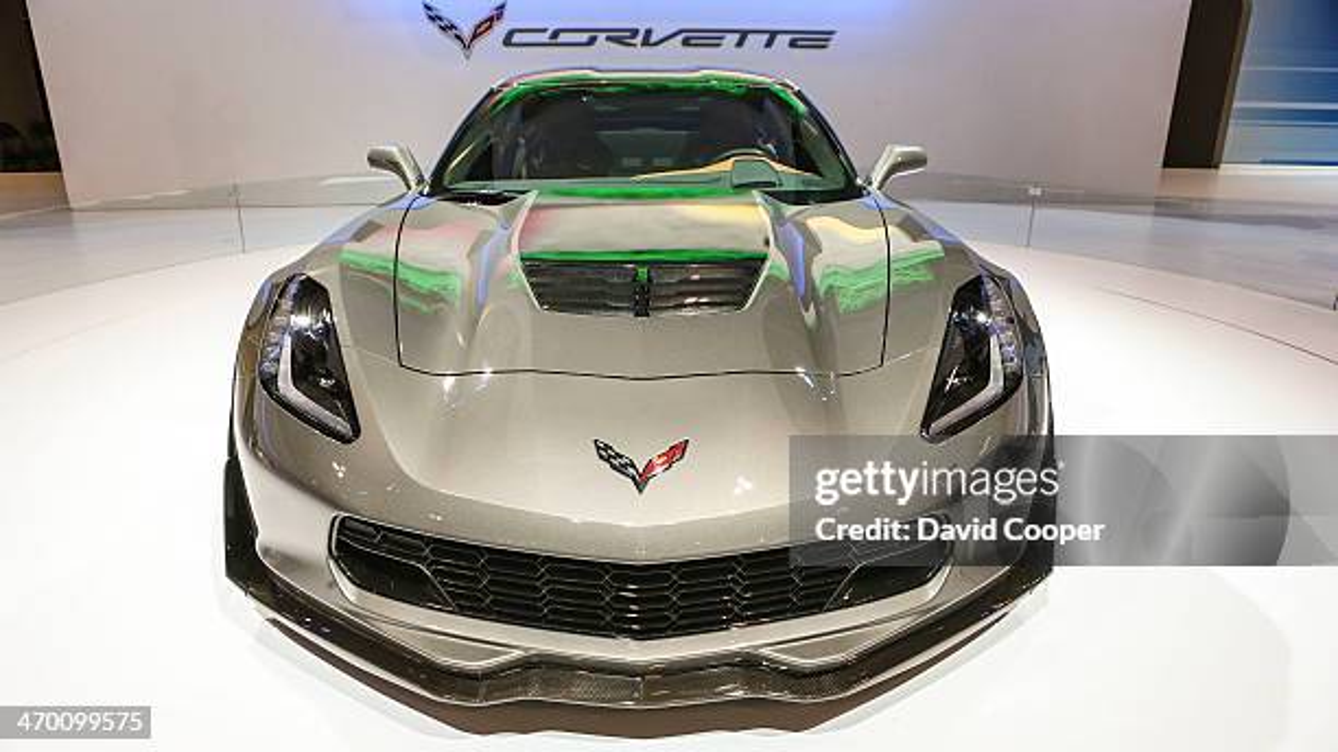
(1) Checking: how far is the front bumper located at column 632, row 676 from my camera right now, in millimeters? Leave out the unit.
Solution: 2131
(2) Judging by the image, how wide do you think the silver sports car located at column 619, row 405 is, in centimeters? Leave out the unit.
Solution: 179.7
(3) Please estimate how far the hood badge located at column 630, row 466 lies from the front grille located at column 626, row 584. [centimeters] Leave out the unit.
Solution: 23.3
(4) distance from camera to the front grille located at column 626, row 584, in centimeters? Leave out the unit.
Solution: 207.1
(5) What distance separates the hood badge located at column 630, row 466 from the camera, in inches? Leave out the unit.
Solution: 82.3
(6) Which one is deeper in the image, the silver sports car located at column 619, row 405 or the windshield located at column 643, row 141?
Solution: windshield
